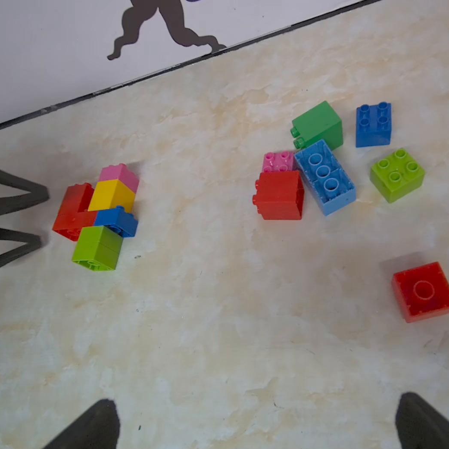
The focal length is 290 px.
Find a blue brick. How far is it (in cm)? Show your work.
Pixel: (329, 184)
Edge pixels: (308, 187), (341, 167)
Span in the image = sqrt((341 - 308)**2 + (187 - 167)**2) = 39 px
Actual span ~ 3.5 cm
Distance from the camera = focal length * actual span / span in the image = 290 * 3.5 / 39 = 26.0 cm
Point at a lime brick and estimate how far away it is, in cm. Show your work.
Pixel: (398, 173)
Edge pixels: (386, 157), (408, 192)
Span in the image = sqrt((408 - 386)**2 + (192 - 157)**2) = 41 px
Actual span ~ 3.4 cm
Distance from the camera = focal length * actual span / span in the image = 290 * 3.4 / 41 = 24.0 cm
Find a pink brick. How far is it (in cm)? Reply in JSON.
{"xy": [120, 173], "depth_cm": 35.1}
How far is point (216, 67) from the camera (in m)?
0.423
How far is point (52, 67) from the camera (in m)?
0.494
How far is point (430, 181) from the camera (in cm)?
25.9
